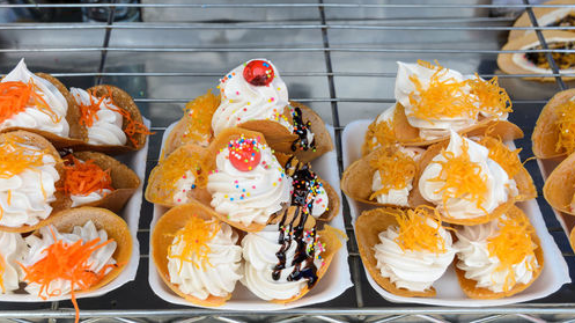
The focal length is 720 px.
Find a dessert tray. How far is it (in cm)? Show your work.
Pixel: (449, 277)
Endpoints: (345, 166), (551, 293)
Span in pixels = sqrt((551 - 345)^2 + (293 - 166)^2) = 242 px
True span: about 15.9 cm
Distance = focal length * true span / span in pixels = 720 * 15.9 / 242 = 47.3 cm
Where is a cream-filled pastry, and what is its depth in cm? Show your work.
Pixel: (205, 258)
Endpoints: (200, 218), (208, 296)
Span in pixels = sqrt((208 - 200)^2 + (296 - 218)^2) = 78 px
True span: about 5.0 cm
Distance = focal length * true span / span in pixels = 720 * 5.0 / 78 = 46.2 cm
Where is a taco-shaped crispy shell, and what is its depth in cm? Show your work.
Pixel: (474, 130)
Endpoints: (395, 130), (523, 132)
Span in pixels = sqrt((523 - 395)^2 + (132 - 130)^2) = 128 px
True span: about 9.1 cm
Distance = focal length * true span / span in pixels = 720 * 9.1 / 128 = 51.2 cm
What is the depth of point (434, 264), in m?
0.460
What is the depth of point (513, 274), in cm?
45.7
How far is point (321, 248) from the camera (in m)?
0.466
